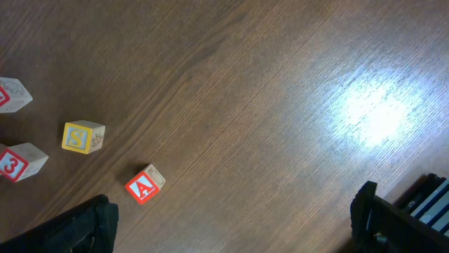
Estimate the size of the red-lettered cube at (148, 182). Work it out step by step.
Physical size ≈ 3.9 cm
Opposite edges: (133, 195), (159, 173)
Size in pixels = sqrt((159 - 133)^2 + (195 - 173)^2) = 34 px
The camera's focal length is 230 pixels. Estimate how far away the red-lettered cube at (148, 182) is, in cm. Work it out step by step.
Distance = focal length * physical size / size in pixels = 230 * 3.9 / 34 = 26.4 cm
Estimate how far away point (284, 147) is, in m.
0.29
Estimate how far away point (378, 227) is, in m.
0.08
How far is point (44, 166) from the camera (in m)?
0.29
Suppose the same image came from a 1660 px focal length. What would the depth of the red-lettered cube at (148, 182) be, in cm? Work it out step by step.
Distance = focal length * physical size / size in pixels = 1660 * 3.9 / 34 = 190.4 cm
